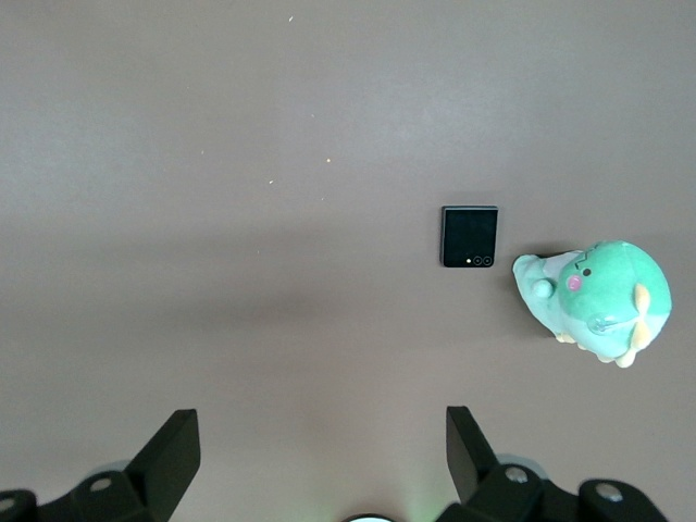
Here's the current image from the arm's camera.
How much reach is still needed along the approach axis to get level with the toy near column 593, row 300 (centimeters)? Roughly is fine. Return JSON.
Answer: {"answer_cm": 26}
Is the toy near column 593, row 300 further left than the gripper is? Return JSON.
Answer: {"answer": false}
